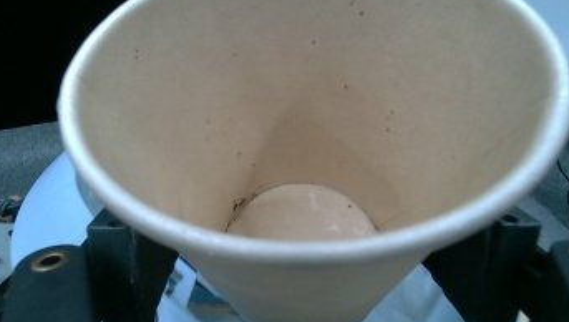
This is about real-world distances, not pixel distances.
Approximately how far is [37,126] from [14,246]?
5.471ft

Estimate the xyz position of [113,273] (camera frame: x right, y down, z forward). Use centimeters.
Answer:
(-3.3, 2.1, 6.7)

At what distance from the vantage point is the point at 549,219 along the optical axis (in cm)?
128.7

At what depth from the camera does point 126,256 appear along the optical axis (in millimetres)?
67

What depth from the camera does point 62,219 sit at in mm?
141

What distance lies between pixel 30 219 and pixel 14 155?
1.574 meters

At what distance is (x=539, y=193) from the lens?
1365 millimetres

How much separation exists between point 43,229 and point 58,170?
34 millimetres

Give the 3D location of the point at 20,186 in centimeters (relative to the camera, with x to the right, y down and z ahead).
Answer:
(-97.3, 9.5, 126.3)

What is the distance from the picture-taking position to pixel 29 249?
133 mm

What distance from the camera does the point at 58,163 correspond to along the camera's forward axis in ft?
0.542

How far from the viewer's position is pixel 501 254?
0.070 meters

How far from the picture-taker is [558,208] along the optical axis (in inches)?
52.02

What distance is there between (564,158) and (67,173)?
1800mm

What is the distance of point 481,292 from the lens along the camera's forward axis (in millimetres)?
72

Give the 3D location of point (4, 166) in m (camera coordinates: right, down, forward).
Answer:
(-1.090, 0.023, 1.324)
